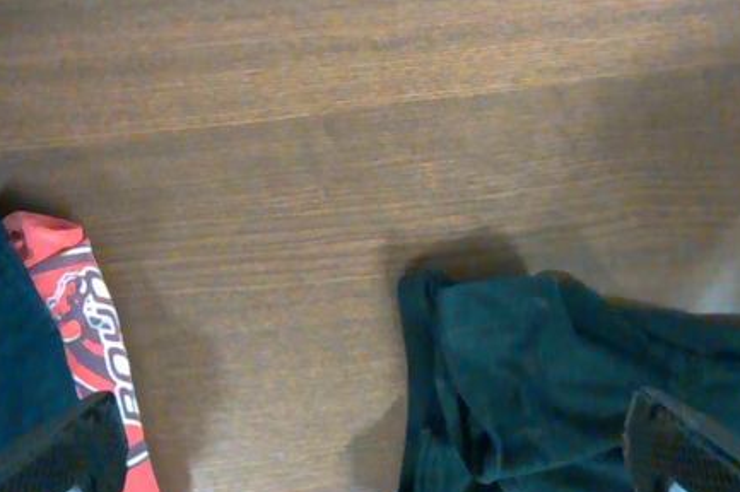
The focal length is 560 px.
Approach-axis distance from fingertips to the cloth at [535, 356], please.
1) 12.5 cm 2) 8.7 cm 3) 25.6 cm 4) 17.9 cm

4

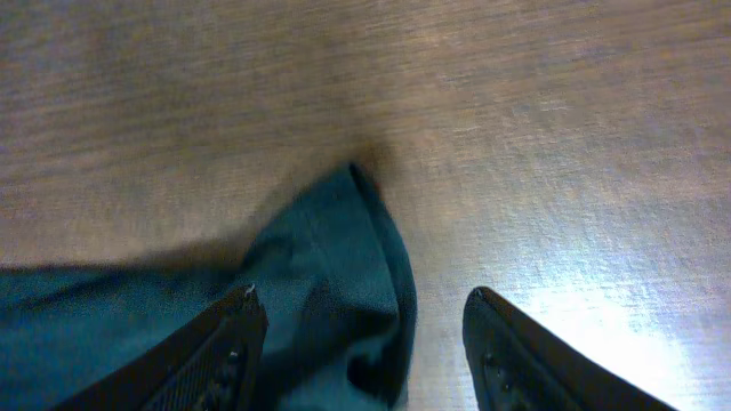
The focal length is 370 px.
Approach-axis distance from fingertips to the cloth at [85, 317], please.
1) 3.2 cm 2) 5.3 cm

2

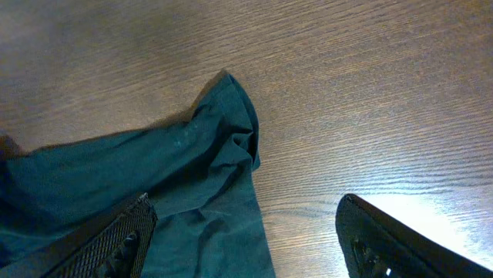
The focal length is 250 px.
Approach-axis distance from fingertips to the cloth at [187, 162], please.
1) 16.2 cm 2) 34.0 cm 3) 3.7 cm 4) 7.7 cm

1

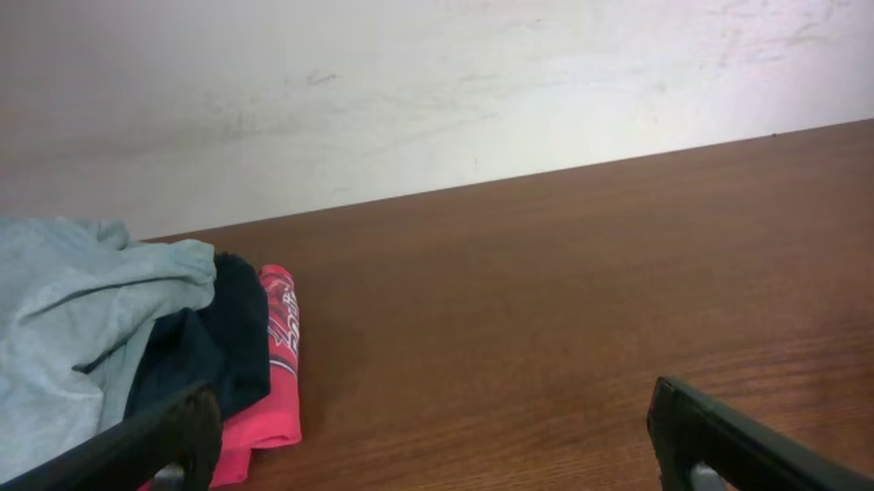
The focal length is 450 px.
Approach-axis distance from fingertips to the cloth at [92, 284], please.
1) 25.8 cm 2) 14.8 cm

2

